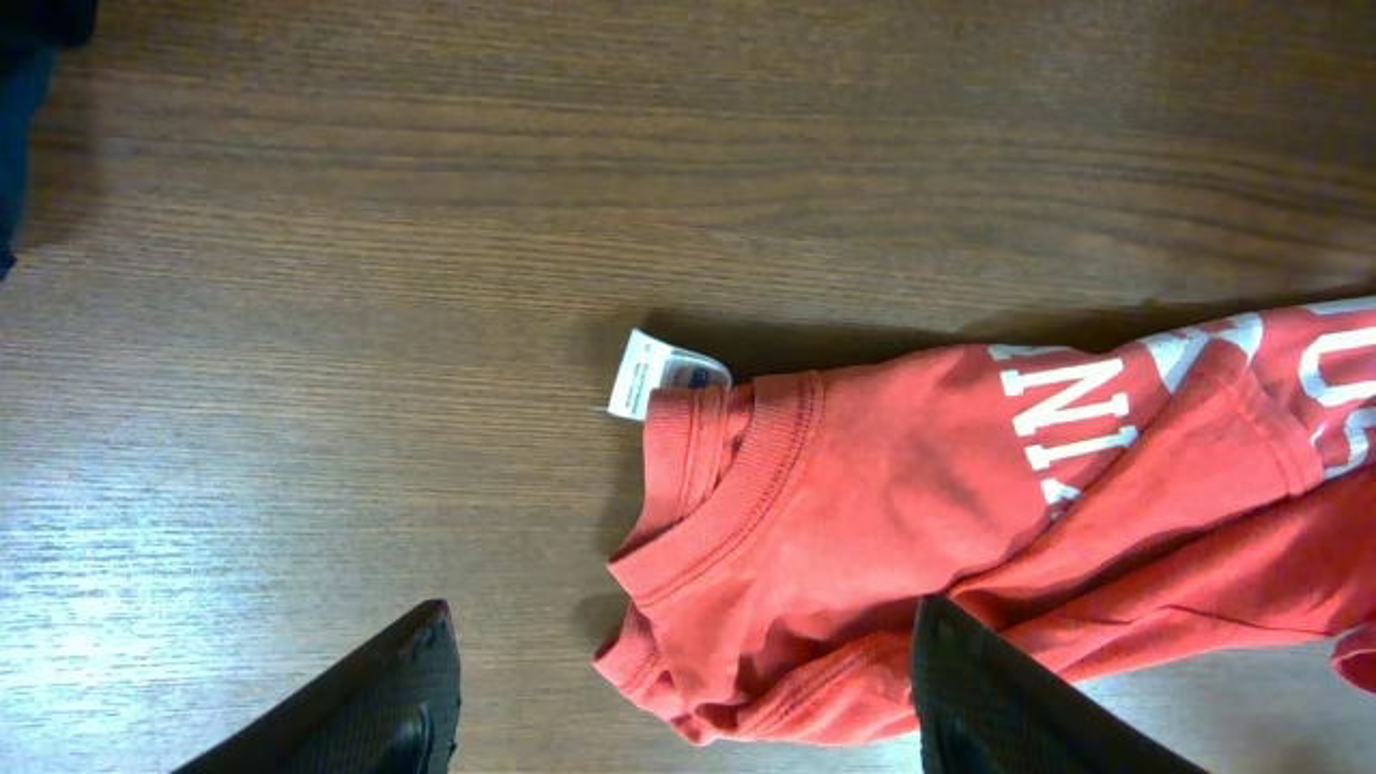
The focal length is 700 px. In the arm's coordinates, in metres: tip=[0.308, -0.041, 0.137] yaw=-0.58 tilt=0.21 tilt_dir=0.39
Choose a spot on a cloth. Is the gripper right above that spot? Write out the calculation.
Cloth: pixel (1114, 493)
Where the gripper would land: (636, 371)
Error right in the picture ~ 0.165 m
Error up in the picture ~ -0.042 m
Picture right, in the arm's axes = (cos(yaw), sin(yaw)) = (cos(-0.58), sin(-0.58)) = (0.836, -0.548)
Picture up, in the arm's axes = (-sin(yaw), cos(yaw)) = (0.548, 0.836)
Move = error right * picture right + error up * picture up = 0.165 * (0.836, -0.548) + (-0.042) * (0.548, 0.836) = (0.115, -0.126) m
New position = tip + move = (0.308, -0.041) + (0.115, -0.126) = (0.423, -0.167) m
Distance to move = sqrt(0.115**2 + (-0.126)**2) = 0.171 m
Lined up (within 0.02 m)? 0.171 >= 0.02, so no
